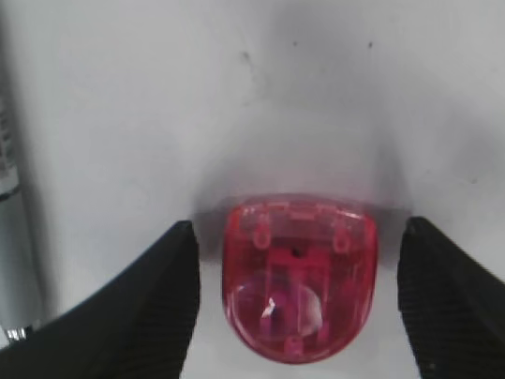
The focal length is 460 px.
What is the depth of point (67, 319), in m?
0.075
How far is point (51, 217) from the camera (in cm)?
12.2
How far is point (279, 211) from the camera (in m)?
0.109
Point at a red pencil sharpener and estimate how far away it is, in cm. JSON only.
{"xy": [302, 256], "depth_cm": 10.9}
